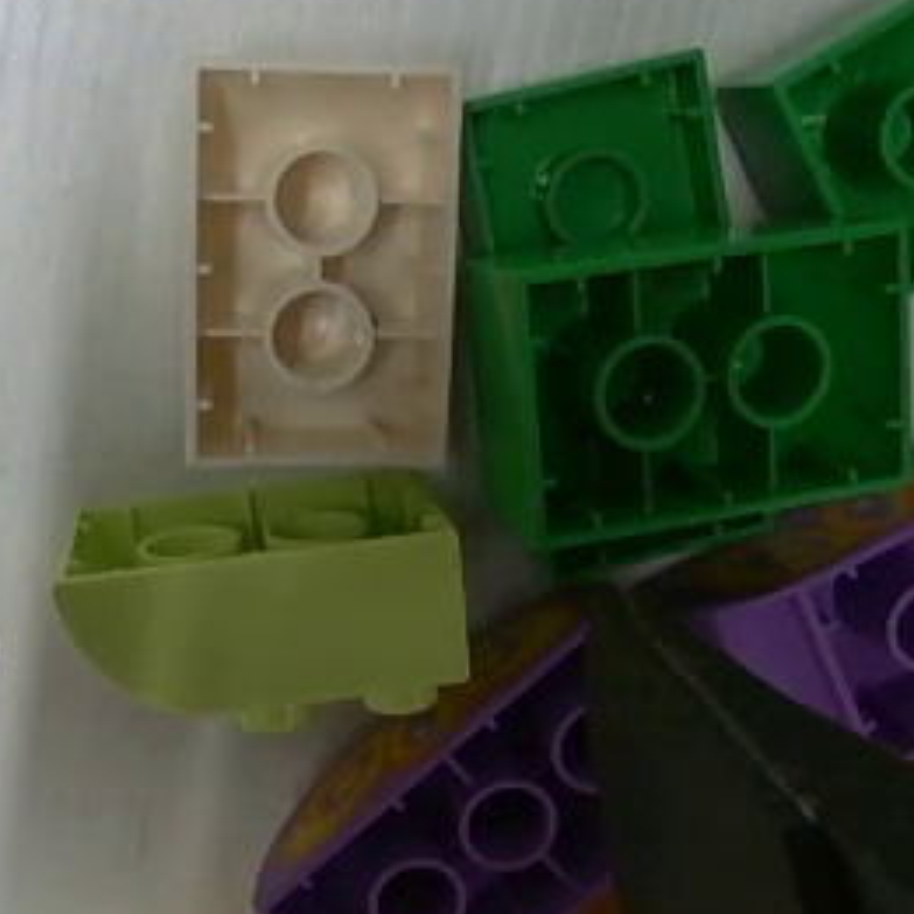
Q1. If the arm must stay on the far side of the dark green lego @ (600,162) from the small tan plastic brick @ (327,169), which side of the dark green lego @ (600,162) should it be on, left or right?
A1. right

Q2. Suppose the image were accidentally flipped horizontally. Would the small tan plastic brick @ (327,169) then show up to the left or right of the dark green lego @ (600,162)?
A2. right

